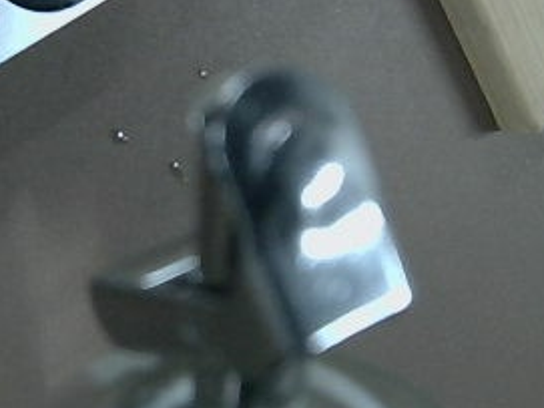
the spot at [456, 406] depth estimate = 13 in.
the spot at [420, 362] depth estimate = 13 in.
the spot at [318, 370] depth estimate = 7 in.
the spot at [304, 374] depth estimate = 6 in.
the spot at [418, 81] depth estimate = 12 in.
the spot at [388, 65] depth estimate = 12 in.
